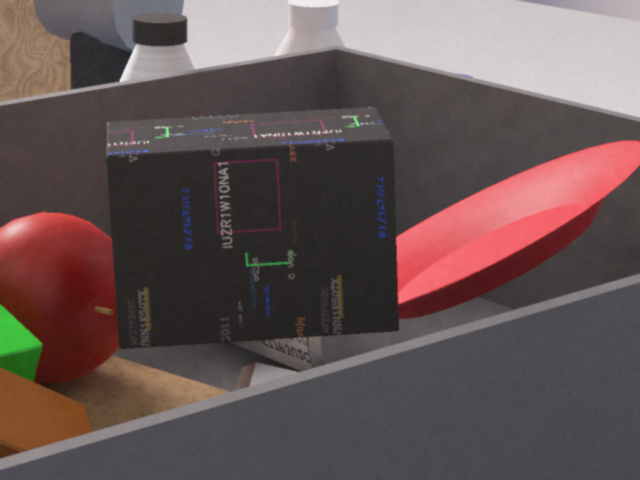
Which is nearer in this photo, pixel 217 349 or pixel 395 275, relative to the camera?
pixel 395 275

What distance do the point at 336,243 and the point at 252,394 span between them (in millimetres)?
190

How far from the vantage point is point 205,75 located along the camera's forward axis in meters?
1.178

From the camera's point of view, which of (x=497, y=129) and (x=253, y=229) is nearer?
(x=253, y=229)

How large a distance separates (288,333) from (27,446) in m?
0.160

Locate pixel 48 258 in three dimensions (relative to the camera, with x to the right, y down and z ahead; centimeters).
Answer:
(-11.7, 0.8, 95.1)

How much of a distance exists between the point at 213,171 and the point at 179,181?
0.046 ft

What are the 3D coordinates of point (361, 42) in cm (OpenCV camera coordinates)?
(11.4, -54.2, 605.1)

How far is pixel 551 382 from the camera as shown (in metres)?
0.807

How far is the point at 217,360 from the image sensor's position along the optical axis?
1.085 meters

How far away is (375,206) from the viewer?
888 mm

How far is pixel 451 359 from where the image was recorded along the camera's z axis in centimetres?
76.8

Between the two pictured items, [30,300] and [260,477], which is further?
[30,300]

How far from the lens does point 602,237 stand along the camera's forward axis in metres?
1.111

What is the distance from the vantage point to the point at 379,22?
633.1cm

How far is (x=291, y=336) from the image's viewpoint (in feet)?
2.951

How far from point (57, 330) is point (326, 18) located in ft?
1.297
